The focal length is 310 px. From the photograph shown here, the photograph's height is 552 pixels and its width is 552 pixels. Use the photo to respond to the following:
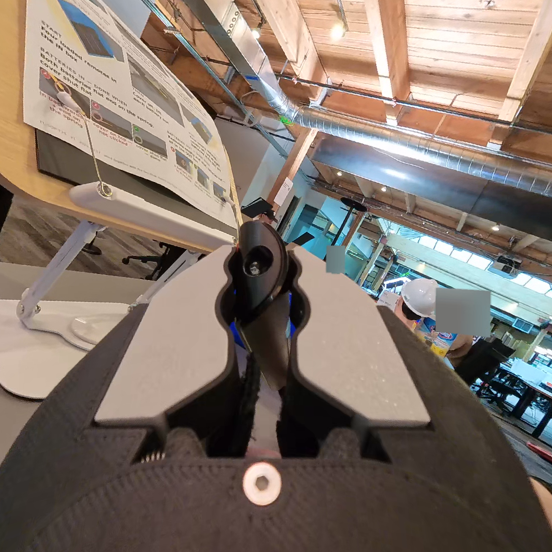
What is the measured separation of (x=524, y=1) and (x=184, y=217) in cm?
356.2

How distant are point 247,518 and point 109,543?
0.064 feet

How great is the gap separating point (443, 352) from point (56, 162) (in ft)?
6.43

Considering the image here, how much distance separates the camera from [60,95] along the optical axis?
0.24m

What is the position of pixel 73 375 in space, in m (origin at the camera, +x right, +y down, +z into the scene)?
(-0.047, 0.023, 0.069)

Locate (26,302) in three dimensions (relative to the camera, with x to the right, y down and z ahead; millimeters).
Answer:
(-256, 27, 301)

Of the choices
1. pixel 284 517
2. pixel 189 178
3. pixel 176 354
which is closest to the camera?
pixel 284 517

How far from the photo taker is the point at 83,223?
276mm

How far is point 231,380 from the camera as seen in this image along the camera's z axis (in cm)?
7.3

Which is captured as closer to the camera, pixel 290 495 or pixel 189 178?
pixel 290 495

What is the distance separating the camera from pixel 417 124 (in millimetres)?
4166

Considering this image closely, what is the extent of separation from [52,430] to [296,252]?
3.53 inches

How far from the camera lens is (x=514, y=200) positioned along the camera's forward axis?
12.507ft

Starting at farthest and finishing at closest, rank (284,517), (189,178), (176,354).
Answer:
1. (189,178)
2. (176,354)
3. (284,517)

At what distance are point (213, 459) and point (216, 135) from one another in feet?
1.72

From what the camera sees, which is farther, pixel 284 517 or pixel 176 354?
pixel 176 354

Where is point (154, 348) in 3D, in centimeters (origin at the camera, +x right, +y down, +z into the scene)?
(-3.1, 1.8, 7.6)

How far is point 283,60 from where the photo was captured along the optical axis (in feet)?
14.34

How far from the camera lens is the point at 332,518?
0.05m

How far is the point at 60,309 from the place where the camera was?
37.4 centimetres

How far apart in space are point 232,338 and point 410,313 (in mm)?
1881

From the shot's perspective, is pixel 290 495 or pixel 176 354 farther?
pixel 176 354

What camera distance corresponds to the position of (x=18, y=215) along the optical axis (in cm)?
297.0
